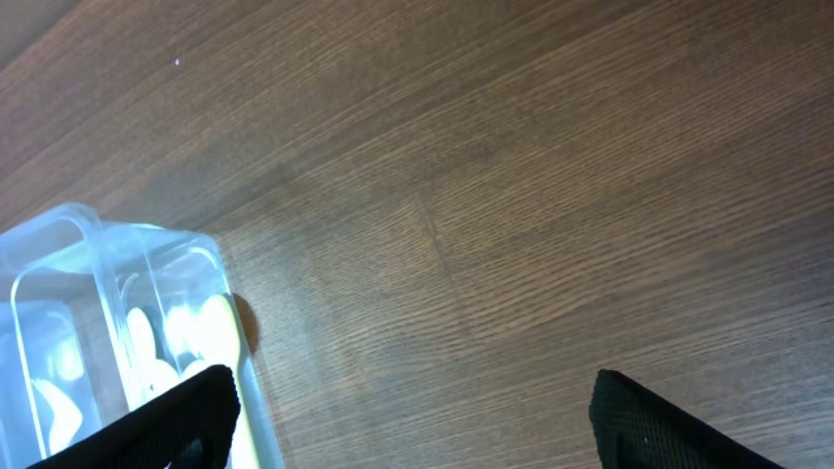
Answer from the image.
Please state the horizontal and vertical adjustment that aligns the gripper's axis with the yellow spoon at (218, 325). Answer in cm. 14.1 cm to the left and 11.4 cm down
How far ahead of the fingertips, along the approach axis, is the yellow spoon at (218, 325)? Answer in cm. ~17.4 cm
